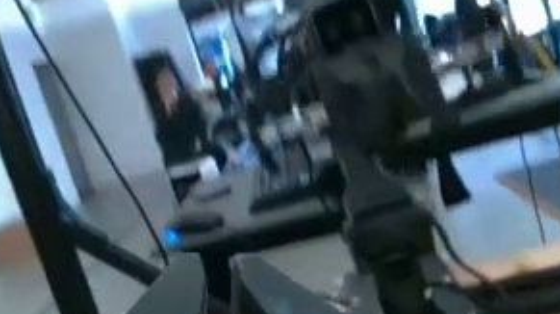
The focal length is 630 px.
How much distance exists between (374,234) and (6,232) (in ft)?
15.571

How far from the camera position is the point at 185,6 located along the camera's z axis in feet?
15.319

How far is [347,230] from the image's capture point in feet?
2.285

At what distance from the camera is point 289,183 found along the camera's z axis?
1207 millimetres

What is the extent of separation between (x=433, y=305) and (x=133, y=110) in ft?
13.897

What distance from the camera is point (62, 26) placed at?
455.7cm

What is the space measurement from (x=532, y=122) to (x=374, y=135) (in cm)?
71.2

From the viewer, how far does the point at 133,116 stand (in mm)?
4709

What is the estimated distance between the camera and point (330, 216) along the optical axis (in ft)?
3.657

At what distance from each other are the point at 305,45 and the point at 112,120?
4416 mm

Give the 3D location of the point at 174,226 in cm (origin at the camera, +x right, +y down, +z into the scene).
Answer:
(-20.3, 13.1, 116.8)

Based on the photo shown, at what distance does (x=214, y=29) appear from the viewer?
4712 mm

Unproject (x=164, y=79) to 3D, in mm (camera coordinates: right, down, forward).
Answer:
(-801, -529, 4236)

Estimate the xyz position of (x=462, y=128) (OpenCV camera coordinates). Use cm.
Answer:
(28.4, -4.5, 106.6)

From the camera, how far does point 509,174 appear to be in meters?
3.708

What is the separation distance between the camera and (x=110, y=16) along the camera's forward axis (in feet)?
15.108

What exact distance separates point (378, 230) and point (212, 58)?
4.200m
